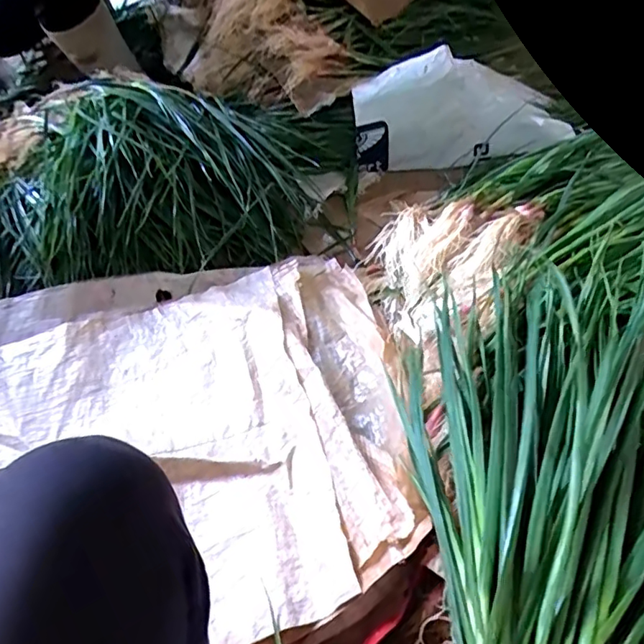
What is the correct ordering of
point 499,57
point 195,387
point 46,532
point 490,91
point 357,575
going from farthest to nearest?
1. point 499,57
2. point 490,91
3. point 195,387
4. point 357,575
5. point 46,532

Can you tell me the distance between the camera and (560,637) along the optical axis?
13.24 inches

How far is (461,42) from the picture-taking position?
1319mm

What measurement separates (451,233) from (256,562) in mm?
489

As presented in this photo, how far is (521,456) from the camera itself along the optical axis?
1.411 ft

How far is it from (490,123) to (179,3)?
911 mm

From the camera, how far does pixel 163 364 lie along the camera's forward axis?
2.723ft

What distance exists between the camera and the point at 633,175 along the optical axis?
2.543ft

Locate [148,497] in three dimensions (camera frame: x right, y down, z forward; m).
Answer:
(-0.111, 0.112, 0.350)

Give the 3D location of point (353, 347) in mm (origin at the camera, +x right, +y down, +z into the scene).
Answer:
(46, 36, 779)

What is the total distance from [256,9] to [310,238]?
58.2 centimetres

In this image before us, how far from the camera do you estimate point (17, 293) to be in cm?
94.3

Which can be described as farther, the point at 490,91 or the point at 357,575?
the point at 490,91

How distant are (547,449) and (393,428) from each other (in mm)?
223

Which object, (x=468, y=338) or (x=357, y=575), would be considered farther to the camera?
(x=468, y=338)

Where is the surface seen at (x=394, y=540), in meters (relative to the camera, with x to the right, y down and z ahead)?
(0.067, 0.202, 0.506)

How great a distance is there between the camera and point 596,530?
0.386 meters

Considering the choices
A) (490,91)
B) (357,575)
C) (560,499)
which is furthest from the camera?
(490,91)

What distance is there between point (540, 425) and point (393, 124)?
0.857 metres

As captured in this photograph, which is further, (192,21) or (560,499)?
(192,21)

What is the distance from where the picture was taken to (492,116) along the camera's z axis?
1174 mm

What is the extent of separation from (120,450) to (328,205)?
854 millimetres

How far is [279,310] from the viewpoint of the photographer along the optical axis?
82.9 cm
